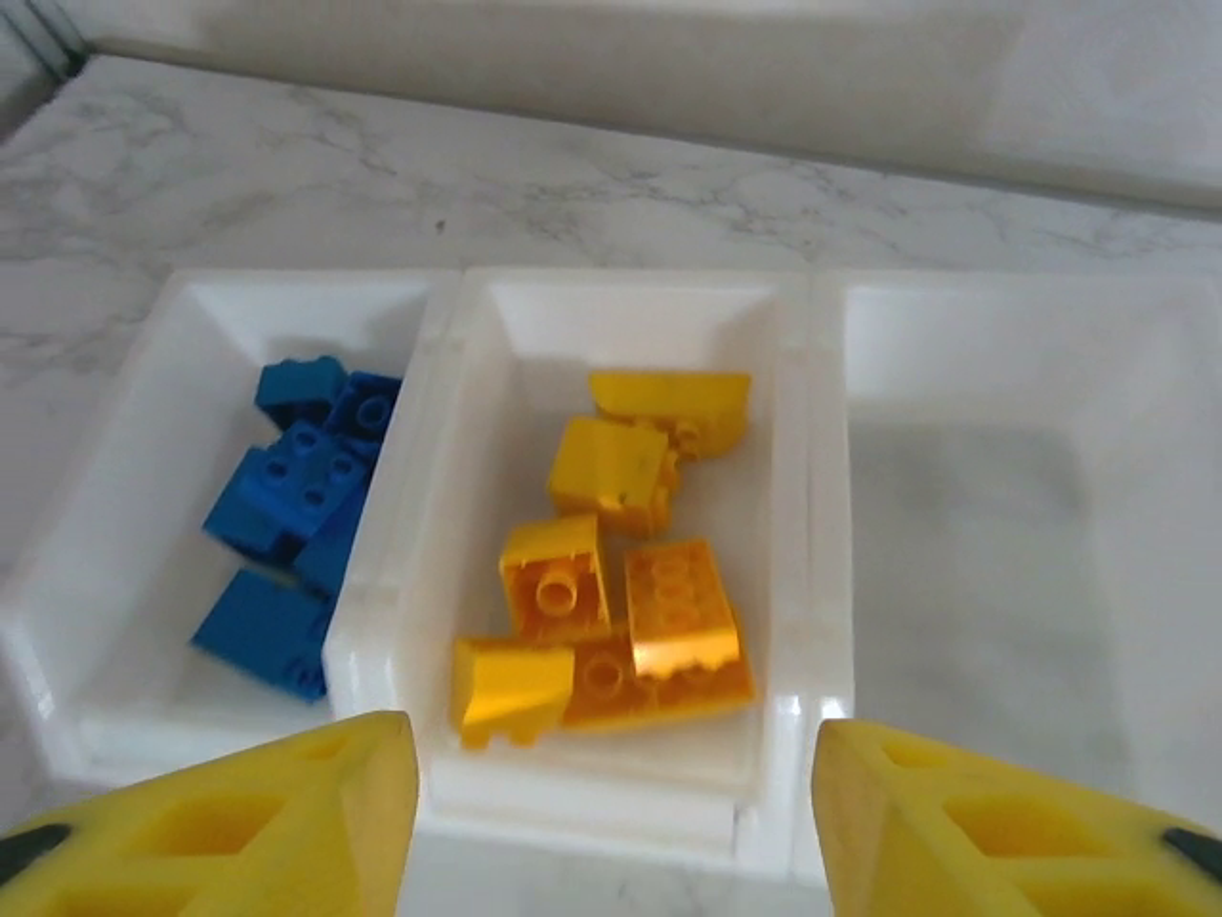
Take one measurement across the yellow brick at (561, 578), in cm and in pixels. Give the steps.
Real span: about 3.2 cm
Endpoints: (504, 586), (603, 574)
Span in pixels = sqrt((603 - 504)^2 + (586 - 574)^2) = 100 px
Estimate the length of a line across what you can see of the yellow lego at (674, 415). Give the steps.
Real span: about 5.6 cm
Endpoints: (604, 415), (747, 415)
Span in pixels = 747 - 604 = 143 px
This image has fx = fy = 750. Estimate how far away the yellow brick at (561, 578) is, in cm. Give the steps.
Distance from the camera = focal length * real span / span in pixels = 750 * 3.2 / 100 = 24.0 cm
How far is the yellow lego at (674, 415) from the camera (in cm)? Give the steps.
Distance from the camera = focal length * real span / span in pixels = 750 * 5.6 / 143 = 29.4 cm
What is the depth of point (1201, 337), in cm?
22.2
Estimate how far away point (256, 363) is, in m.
0.322
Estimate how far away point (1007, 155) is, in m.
0.373
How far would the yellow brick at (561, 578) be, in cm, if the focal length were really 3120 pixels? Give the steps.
Distance from the camera = focal length * real span / span in pixels = 3120 * 3.2 / 100 = 99.8 cm
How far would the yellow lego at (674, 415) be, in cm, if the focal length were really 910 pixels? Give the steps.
Distance from the camera = focal length * real span / span in pixels = 910 * 5.6 / 143 = 35.6 cm
